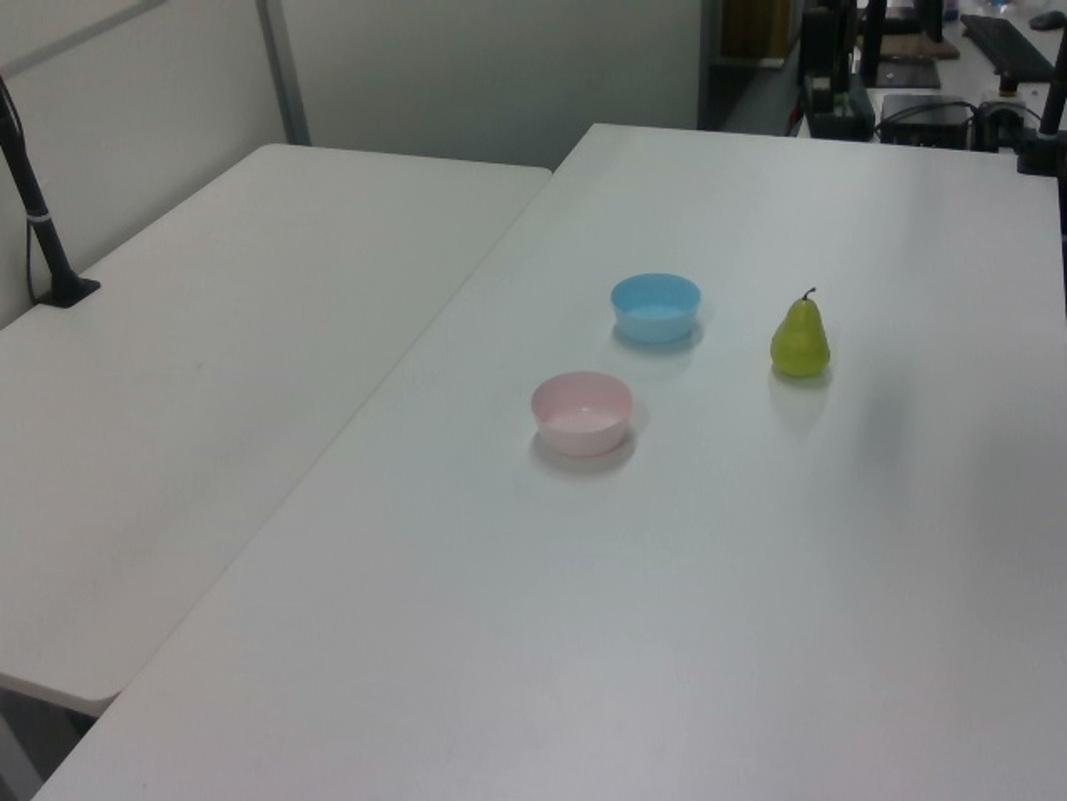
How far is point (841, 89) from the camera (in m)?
1.104
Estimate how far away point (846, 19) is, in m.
1.009
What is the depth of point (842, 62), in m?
1.091
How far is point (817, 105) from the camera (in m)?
1.026
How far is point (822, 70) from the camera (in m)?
0.992
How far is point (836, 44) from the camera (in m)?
1.007
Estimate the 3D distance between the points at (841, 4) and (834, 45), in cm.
4.6
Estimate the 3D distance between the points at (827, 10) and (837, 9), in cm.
3.7
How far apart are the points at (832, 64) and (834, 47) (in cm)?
1.8
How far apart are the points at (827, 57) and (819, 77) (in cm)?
2.8
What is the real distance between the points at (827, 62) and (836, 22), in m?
0.049
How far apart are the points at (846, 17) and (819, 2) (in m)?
0.034
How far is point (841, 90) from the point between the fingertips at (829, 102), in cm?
4.4
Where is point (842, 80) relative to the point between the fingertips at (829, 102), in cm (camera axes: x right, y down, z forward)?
2.2, -3.1, 2.6
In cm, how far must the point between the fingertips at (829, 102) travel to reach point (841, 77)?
4.7
